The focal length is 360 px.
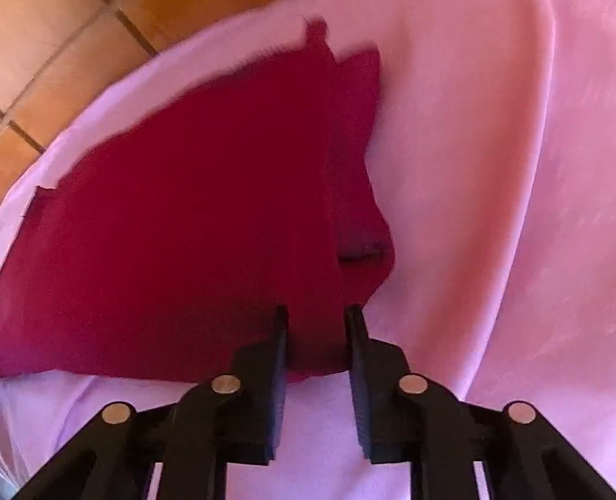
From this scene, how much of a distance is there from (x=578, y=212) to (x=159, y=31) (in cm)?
54.7

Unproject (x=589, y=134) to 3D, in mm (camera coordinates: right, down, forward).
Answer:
(137, -54, 128)

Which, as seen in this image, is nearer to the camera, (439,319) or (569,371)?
(569,371)

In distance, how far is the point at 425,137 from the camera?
0.18 metres

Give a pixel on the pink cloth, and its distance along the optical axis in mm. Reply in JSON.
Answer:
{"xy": [578, 188], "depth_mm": 122}

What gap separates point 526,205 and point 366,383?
103 millimetres

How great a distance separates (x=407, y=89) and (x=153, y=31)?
42.9 cm

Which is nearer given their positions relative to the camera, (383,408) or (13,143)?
(383,408)

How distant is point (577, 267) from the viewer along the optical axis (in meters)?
0.11

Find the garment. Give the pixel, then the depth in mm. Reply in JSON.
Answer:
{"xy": [175, 235], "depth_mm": 194}

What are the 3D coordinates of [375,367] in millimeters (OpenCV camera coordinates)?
(17, 31, 88)

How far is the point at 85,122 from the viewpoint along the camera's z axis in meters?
0.45

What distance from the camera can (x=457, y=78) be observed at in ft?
0.61

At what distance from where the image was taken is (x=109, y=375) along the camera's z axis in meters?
0.18

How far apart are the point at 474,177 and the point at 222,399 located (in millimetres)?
143

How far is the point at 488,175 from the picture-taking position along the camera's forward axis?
0.494ft

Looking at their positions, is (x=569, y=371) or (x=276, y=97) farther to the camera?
(x=276, y=97)

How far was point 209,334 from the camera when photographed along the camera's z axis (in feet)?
0.54

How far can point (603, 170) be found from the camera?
11.9cm
